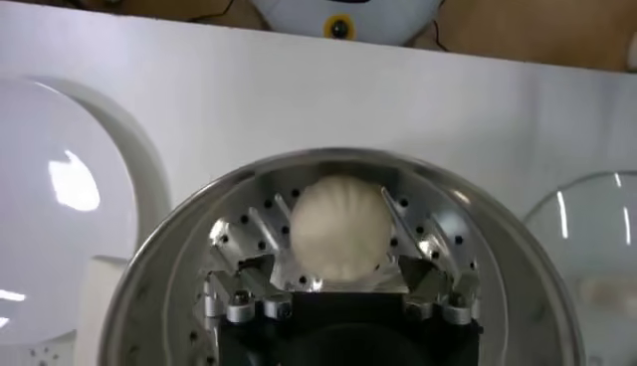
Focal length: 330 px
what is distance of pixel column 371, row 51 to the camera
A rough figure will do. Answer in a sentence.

The distance from the camera to pixel column 371, row 51 is 39 centimeters.

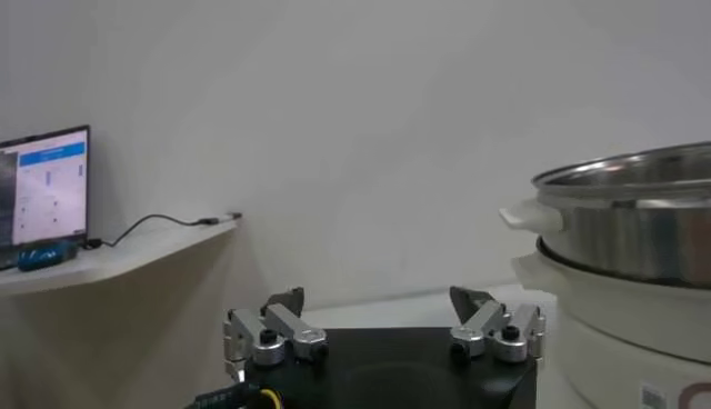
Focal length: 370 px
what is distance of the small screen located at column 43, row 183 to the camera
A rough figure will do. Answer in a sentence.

The distance from the camera to the small screen located at column 43, row 183 is 74 centimeters.

